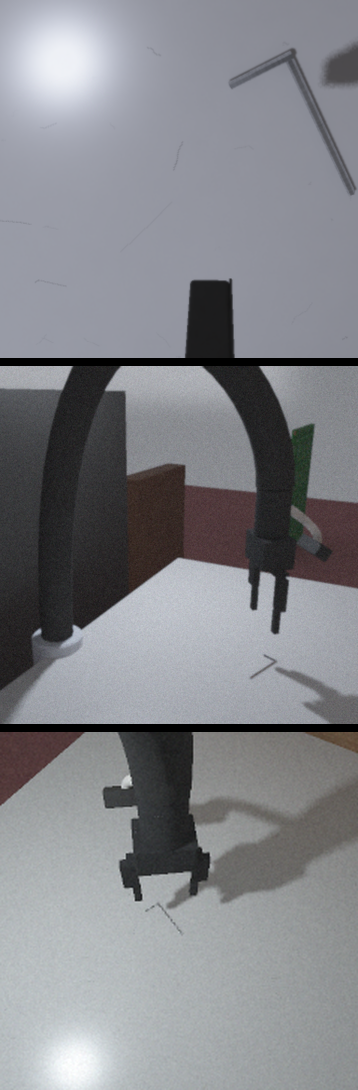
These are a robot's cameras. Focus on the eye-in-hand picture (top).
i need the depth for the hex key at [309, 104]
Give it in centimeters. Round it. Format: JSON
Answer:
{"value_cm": 19}
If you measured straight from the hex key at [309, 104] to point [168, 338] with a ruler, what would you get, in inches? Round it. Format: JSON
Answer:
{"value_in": 7}
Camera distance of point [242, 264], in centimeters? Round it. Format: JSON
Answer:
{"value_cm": 24}
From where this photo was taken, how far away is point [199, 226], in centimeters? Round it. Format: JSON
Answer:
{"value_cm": 23}
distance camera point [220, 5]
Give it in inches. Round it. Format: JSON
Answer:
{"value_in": 7}
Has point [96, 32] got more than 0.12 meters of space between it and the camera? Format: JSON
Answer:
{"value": true}
